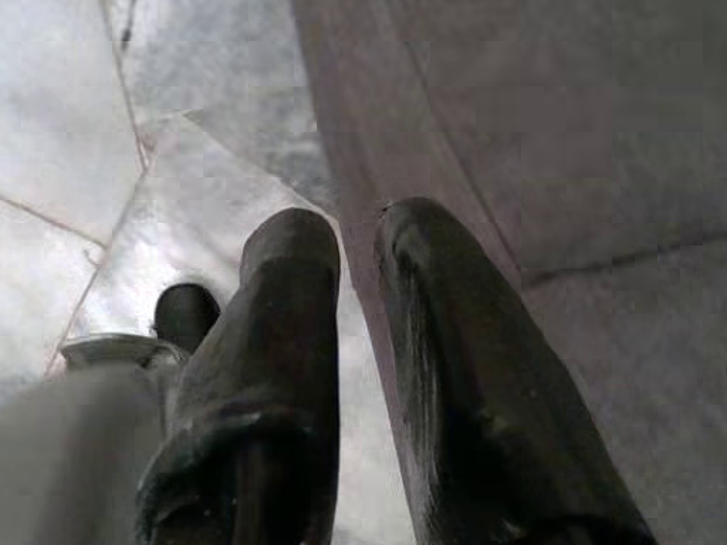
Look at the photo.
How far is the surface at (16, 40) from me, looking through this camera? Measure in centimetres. 59.8 cm
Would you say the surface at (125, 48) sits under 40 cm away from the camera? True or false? False
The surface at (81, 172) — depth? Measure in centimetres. 60.9 cm
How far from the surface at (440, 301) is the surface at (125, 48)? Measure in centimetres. 65.1 cm
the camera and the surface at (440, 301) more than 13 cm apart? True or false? False
